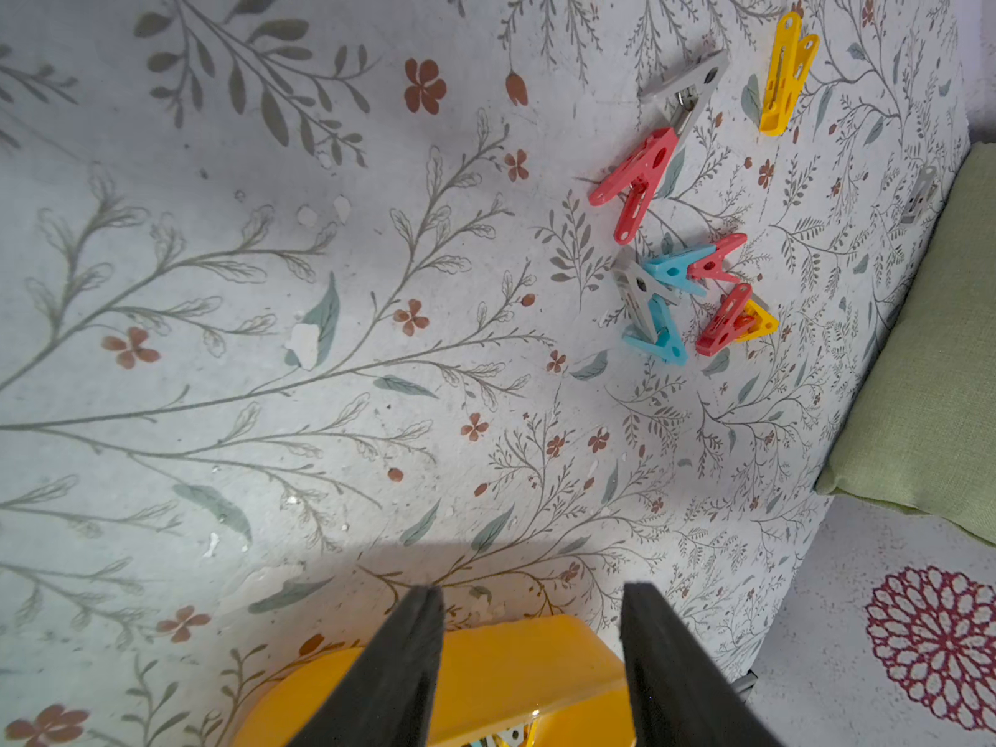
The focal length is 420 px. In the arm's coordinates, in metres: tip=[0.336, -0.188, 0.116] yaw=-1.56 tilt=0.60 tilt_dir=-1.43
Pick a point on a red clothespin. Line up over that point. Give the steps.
Red clothespin: pixel (731, 322)
Where the gripper would land: (396, 407)
Error right in the image ≈ 0.226 m
Error up in the image ≈ 0.000 m
Image right, in the arm's axes = (cos(yaw), sin(yaw)) = (cos(-1.56), sin(-1.56)) = (0.011, -1.000)
Image up, in the arm's axes = (-sin(yaw), cos(yaw)) = (1.000, 0.011)
Move = error right * image right + error up * image up = 0.226 * (0.011, -1.000) + 0.000 * (1.000, 0.011) = (0.002, -0.226) m
Target = tip + move = (0.336, -0.188) + (0.002, -0.226) = (0.338, -0.414) m
Length of the move = sqrt(0.002^2 + (-0.226)^2) = 0.226 m
Lined up to begin with (within 0.02 m)? 0.226 >= 0.02, so no
